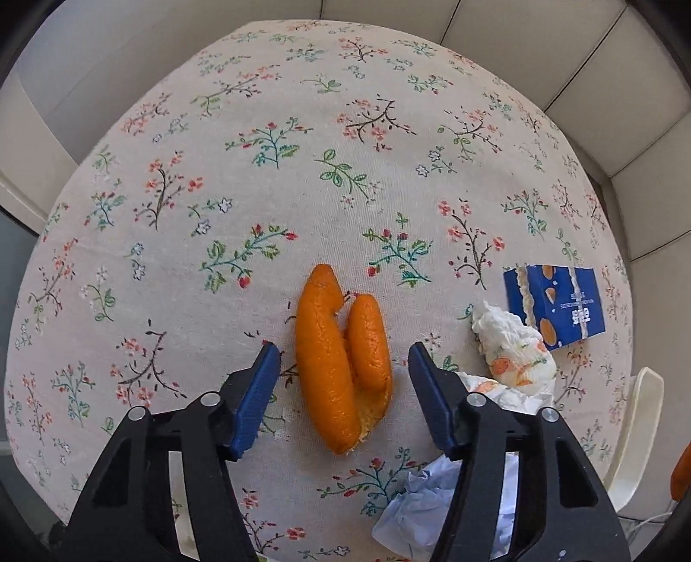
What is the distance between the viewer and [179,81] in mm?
166

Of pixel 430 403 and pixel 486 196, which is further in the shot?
pixel 486 196

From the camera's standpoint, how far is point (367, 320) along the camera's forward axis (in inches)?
4.72

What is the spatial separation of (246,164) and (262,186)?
0.02 metres

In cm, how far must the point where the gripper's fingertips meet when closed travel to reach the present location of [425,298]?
5.2

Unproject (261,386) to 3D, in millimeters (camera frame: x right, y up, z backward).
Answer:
(-30, -37, -88)

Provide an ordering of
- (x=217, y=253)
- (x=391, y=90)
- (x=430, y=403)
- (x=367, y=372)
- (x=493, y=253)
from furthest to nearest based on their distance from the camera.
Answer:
(x=391, y=90) > (x=493, y=253) > (x=217, y=253) > (x=367, y=372) > (x=430, y=403)

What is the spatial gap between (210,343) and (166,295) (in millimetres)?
37

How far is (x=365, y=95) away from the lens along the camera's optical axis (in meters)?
0.17

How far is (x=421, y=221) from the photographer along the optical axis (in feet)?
0.50

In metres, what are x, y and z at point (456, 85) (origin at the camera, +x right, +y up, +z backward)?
(0.110, 0.194, -0.192)

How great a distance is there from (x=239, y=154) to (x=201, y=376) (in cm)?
13.3

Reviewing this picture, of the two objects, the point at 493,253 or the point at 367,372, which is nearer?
the point at 367,372

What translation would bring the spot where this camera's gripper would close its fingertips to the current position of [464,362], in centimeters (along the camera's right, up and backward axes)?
(6.7, -0.9, -0.3)

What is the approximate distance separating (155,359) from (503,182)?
0.857ft

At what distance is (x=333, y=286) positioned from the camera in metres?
0.12

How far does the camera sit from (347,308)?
0.436ft

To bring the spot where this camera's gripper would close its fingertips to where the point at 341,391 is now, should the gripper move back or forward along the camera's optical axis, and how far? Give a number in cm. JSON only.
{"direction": "back", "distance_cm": 2.8}

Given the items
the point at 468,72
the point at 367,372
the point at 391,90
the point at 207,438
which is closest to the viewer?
the point at 207,438

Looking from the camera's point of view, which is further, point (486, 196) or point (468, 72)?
point (468, 72)

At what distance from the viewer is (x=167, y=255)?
0.13 m

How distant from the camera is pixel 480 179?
169 mm

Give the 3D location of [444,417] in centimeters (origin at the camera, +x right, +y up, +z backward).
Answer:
(3.1, -4.2, -7.2)

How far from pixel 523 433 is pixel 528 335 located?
0.07 metres

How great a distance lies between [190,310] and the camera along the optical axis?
0.12m

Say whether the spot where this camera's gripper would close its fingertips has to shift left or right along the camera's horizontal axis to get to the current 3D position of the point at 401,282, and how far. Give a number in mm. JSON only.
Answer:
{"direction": "right", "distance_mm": 30}

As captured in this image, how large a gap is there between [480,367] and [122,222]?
0.24 metres
